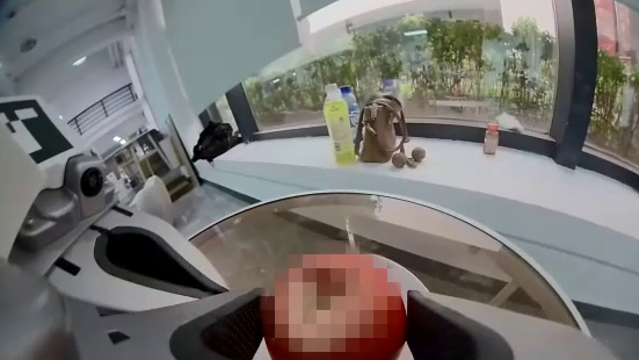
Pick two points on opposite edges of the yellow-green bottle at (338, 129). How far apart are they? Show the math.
True size ≈ 25.3 cm
Endpoints: (331, 83), (344, 164)
Size in pixels = √((344 - 331)² + (164 - 83)²) = 82 px
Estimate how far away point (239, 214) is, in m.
0.342
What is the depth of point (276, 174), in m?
0.815
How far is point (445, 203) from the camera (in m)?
0.391
